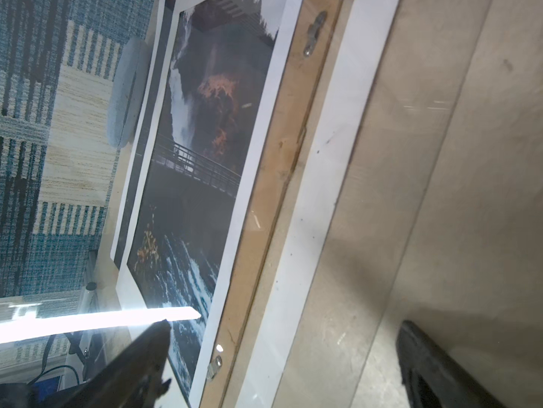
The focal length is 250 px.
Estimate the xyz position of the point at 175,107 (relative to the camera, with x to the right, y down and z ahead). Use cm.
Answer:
(-10.6, -10.1, 28.4)

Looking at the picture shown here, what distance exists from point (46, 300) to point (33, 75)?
0.456 meters

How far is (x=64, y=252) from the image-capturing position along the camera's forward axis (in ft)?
1.940

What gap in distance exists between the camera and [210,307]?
195mm

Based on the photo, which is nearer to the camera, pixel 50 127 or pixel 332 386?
pixel 332 386

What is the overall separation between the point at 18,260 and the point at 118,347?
365mm

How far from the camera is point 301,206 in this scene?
0.138 metres

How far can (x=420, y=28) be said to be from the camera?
0.324ft

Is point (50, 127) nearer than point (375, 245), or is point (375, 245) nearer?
point (375, 245)

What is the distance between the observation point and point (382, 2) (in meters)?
0.111

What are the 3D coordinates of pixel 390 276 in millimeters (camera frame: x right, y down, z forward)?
(48, 27, 102)

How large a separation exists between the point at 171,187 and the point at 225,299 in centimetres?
14.1

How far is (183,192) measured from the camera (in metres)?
0.250

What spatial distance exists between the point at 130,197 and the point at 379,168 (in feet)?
1.215

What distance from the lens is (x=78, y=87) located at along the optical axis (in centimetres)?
48.2

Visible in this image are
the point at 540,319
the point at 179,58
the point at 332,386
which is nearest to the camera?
the point at 540,319

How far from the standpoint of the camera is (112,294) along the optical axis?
423 millimetres

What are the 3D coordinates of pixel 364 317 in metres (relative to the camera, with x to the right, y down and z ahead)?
(0.040, 0.045, 0.108)

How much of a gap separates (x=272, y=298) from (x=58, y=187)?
58.2cm

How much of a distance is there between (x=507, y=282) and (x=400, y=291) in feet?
0.109

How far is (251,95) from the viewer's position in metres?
0.180

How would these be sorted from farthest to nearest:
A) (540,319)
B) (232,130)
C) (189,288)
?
(189,288), (232,130), (540,319)

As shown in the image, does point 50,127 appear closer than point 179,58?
No
